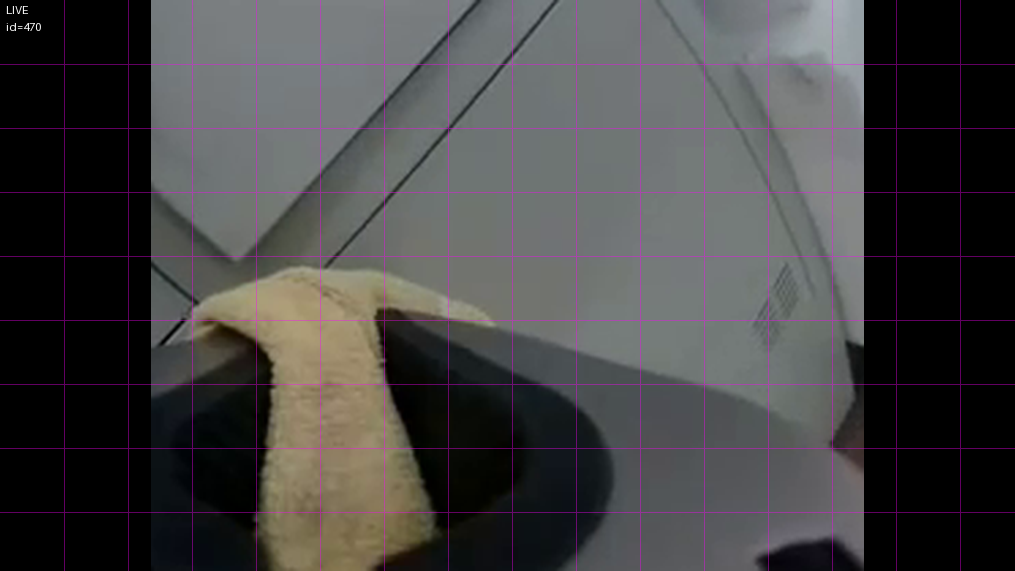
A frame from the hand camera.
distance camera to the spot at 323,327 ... 10 centimetres
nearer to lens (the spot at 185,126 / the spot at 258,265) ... The spot at 185,126
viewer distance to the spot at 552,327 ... 25 centimetres
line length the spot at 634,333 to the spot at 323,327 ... 23 centimetres
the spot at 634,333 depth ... 28 centimetres
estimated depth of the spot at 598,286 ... 25 centimetres
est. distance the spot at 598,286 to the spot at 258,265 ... 18 centimetres
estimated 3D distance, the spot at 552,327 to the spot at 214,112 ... 20 centimetres
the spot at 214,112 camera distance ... 11 centimetres
